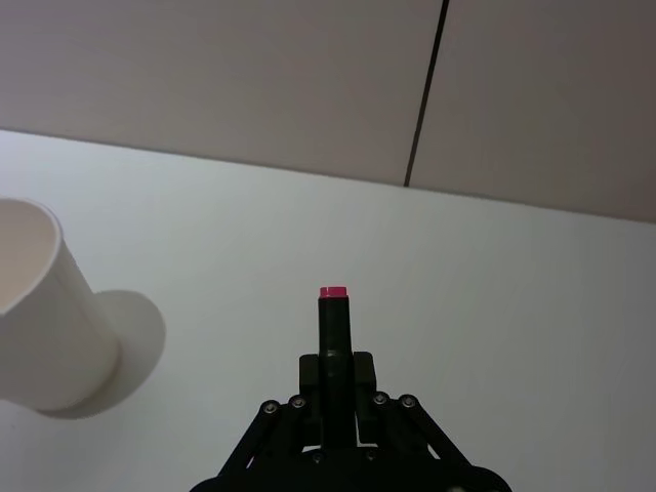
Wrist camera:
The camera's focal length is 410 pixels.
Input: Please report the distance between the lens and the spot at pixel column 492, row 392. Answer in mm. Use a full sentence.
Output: Along the camera's viewing axis, the spot at pixel column 492, row 392 is 250 mm out.
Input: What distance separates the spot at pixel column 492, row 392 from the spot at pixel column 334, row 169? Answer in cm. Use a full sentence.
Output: The spot at pixel column 334, row 169 lies at a distance from the spot at pixel column 492, row 392 of about 22.3 cm.
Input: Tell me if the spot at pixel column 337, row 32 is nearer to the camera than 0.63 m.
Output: yes
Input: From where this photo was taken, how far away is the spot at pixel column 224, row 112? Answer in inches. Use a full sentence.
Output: The camera is separated from the spot at pixel column 224, row 112 by 13.6 in.
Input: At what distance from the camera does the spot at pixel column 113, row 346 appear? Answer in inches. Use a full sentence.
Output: From the lens, the spot at pixel column 113, row 346 is about 10.0 in away.
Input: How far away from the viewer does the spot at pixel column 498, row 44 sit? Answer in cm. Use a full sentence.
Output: The camera is separated from the spot at pixel column 498, row 44 by 25.9 cm.
